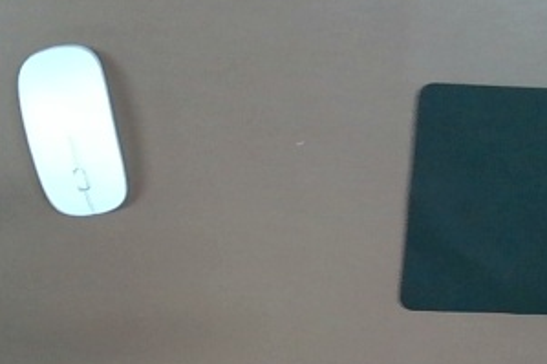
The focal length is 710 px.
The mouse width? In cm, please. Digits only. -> 6.0
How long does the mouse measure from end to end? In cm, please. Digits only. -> 11.3
